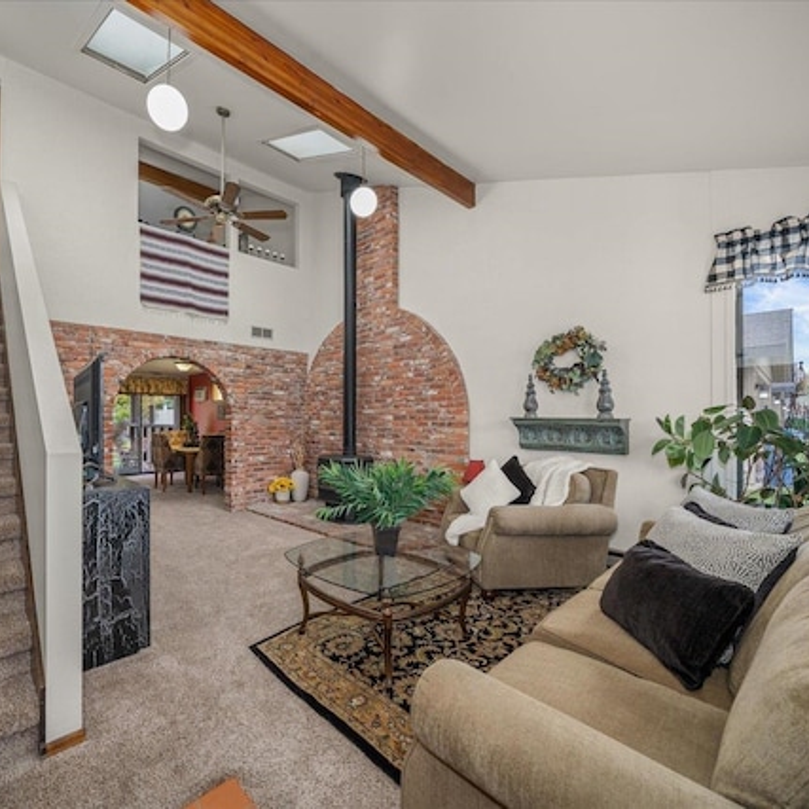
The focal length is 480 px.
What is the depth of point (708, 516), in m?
2.014
